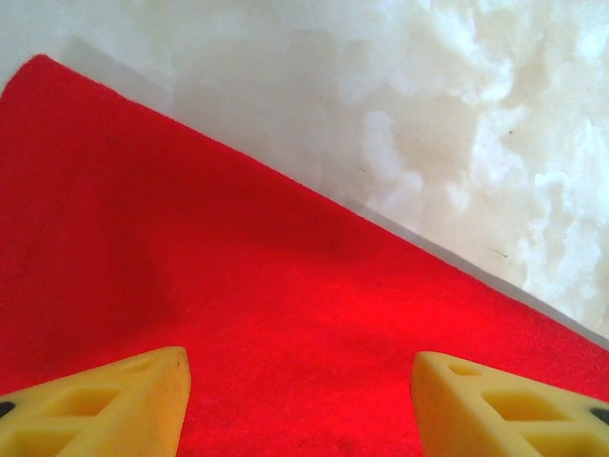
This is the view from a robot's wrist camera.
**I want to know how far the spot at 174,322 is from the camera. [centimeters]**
About 10.9 cm

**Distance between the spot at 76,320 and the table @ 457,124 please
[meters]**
About 0.145 m

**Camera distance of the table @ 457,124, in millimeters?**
About 144 mm

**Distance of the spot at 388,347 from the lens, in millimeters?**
About 136 mm

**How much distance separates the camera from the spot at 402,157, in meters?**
About 0.137 m

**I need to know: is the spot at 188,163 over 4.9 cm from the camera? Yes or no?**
Yes

